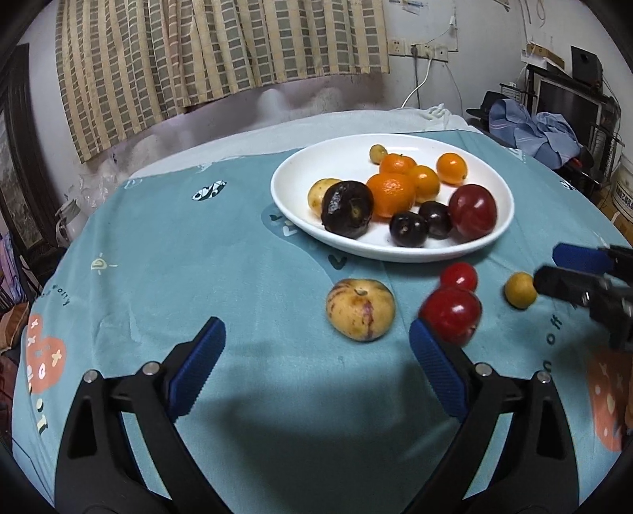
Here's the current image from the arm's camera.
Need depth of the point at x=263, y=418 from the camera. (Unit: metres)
0.110 metres

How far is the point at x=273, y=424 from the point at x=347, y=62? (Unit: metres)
0.974 metres

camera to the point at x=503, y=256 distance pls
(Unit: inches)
6.5 inches

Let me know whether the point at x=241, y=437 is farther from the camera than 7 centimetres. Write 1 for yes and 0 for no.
1

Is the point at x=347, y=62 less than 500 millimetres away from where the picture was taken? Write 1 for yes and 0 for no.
0

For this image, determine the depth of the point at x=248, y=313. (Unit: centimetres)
16.4 centimetres

